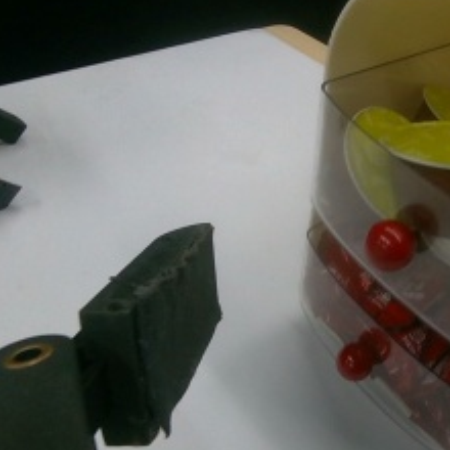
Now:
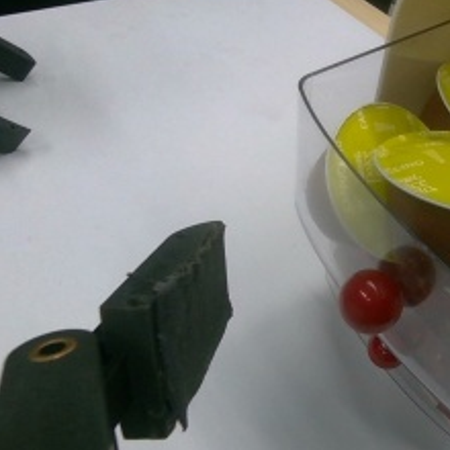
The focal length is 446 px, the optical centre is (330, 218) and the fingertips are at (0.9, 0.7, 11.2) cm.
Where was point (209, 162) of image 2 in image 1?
[190, 205]
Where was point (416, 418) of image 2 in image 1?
[390, 432]
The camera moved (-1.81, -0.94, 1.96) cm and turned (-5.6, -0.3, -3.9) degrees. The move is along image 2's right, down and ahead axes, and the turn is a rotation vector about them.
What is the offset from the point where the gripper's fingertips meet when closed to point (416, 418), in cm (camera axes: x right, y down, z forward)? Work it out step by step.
Match in image 1: (390, 432)
Lens distortion: small
Corrected for the turn = (390, 432) rotated by (5.6, 0.3, 3.9) degrees = (377, 384)
Parallax in x = 377 - 416 = -39 px
Pixels from centre = 377 - 330 = 47 px
Depth = (focal length * move right - pixels from centre * move ahead) / parallax = (446 * (-1.81) - 47 * 1.96) / (-39) = (-807.26 - 92.12) / (-39) = -899.38 / (-39) = 23.1 cm
Right of the camera = (x - centre x) * depth / focal length = (416 - 330) * 23.1 / 446 = 4.5 cm
Down from the camera = (y - centre y) * depth / focal length = (418 - 218) * 23.1 / 446 = 10.4 cm
From the fingertips = (right, down, depth) - fingertips = (4.5, 10.4, 23.1) - (0.9, 0.7, 11.2) = (3.6, 9.7, 11.9) cm
Between the fingers? no
